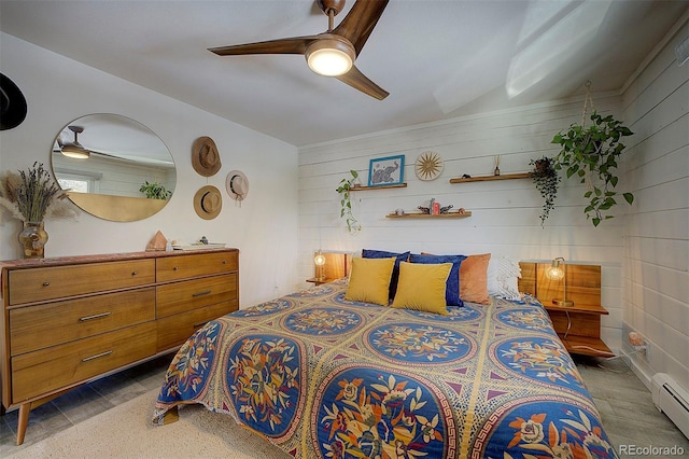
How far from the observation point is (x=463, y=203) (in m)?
3.28

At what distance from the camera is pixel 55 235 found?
214cm

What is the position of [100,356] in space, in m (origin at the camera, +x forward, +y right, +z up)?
(2.01, -1.73, -0.90)

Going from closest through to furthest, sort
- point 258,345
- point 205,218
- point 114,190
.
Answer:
point 258,345, point 114,190, point 205,218

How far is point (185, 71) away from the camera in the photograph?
2377 millimetres

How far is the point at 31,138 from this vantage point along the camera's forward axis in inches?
80.7

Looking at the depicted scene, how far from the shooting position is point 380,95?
6.96 ft

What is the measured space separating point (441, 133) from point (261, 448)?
343 cm

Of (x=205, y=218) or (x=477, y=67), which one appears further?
(x=205, y=218)

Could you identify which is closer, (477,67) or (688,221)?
(688,221)

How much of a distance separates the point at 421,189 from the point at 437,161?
1.25 ft

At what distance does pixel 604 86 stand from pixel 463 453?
3.26 meters

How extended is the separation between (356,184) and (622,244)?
9.41ft

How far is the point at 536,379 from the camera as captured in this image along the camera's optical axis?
1.20m

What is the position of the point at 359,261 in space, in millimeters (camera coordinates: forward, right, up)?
(2680, 138, -301)

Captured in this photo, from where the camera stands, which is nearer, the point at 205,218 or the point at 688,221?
the point at 688,221

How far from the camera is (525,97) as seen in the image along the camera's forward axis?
279 cm

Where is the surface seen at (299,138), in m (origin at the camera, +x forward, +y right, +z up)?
(4.10, -0.65, 1.32)

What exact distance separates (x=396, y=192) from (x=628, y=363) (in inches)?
108

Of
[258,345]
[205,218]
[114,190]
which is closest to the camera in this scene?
[258,345]

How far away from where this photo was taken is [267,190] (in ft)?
13.0

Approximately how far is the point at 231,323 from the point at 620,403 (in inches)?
109

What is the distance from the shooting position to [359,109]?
3115mm
